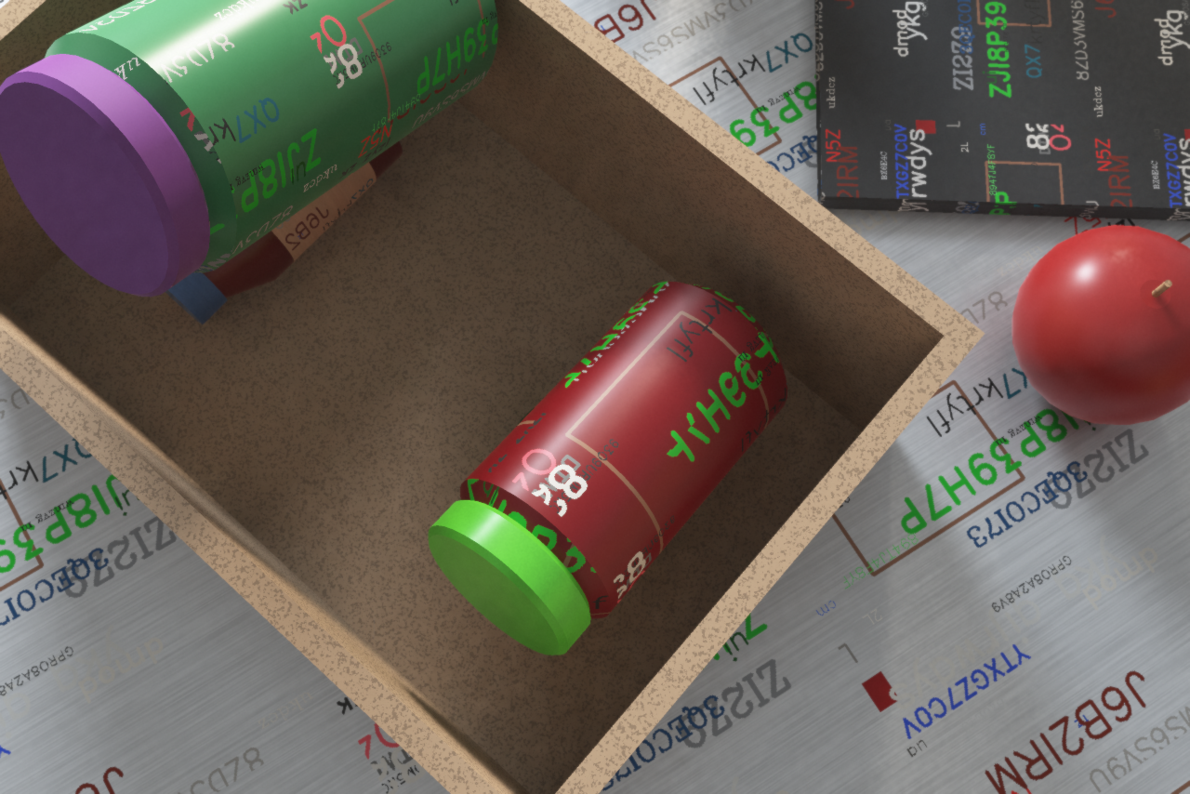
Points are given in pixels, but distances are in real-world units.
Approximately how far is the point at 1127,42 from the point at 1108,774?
11.54 inches

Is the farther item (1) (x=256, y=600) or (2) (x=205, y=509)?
(2) (x=205, y=509)

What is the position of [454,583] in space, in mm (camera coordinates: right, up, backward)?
(-46, -61, -421)

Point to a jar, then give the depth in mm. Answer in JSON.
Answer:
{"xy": [610, 465], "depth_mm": 392}

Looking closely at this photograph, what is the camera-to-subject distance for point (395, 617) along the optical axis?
18.65 inches

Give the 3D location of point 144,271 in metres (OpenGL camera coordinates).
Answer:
(-0.122, 0.034, -0.348)

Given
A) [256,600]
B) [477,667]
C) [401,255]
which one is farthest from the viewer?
[401,255]

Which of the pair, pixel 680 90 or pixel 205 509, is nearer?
pixel 205 509

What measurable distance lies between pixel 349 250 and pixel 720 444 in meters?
0.18

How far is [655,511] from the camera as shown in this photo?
39.8 cm

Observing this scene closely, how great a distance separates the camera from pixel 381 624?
47.3cm

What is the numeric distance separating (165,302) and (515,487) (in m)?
0.20

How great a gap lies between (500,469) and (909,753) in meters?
0.19

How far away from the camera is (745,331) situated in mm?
419

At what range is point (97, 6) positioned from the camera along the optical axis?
43.0 centimetres

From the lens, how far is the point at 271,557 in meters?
0.45

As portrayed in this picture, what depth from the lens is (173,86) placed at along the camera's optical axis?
12.89 inches

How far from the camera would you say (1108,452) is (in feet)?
1.63
